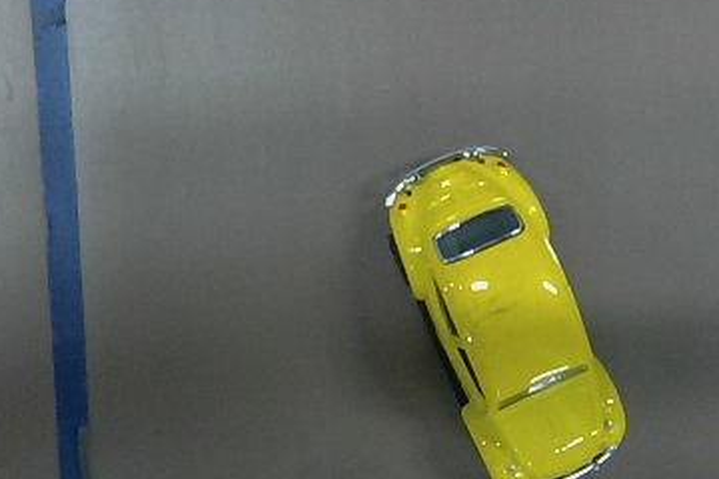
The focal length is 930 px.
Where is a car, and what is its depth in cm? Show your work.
Location: (470, 238)
Edges: (440, 346), (571, 291)
Apparent size = √((571 − 440)² + (346 − 291)²) = 142 px
True size ≈ 4.2 cm
Depth = focal length × true size / apparent size = 930 × 4.2 / 142 = 27.5 cm
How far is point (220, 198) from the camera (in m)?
0.290
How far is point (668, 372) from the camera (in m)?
0.314
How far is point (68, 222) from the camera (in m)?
0.285
